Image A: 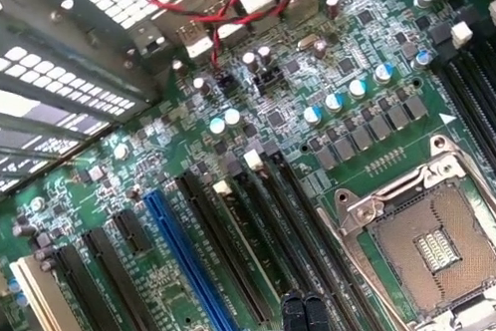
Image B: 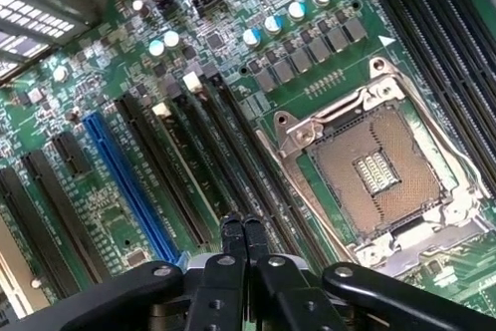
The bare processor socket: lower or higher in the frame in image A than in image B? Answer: lower
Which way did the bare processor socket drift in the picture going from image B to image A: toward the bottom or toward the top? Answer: toward the bottom
